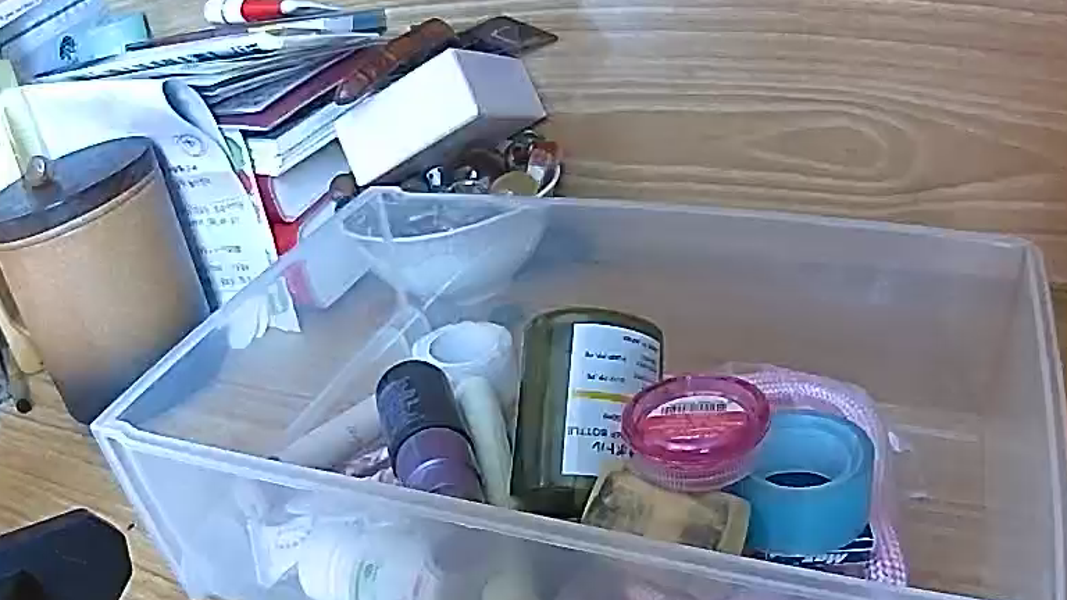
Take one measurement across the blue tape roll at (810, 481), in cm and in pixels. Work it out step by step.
Real size ≈ 3.2 cm
Opposite edges: (741, 479), (872, 488)
Size in the image = sqrt((872 - 741)^2 + (488 - 479)^2) = 131 px
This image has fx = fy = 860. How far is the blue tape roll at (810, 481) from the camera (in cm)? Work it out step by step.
Distance = focal length * real size / size in the image = 860 * 3.2 / 131 = 21.0 cm
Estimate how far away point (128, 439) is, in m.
0.218
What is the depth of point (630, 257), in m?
0.311
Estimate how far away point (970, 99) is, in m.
0.336
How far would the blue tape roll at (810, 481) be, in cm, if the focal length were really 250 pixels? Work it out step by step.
Distance = focal length * real size / size in the image = 250 * 3.2 / 131 = 6.1 cm
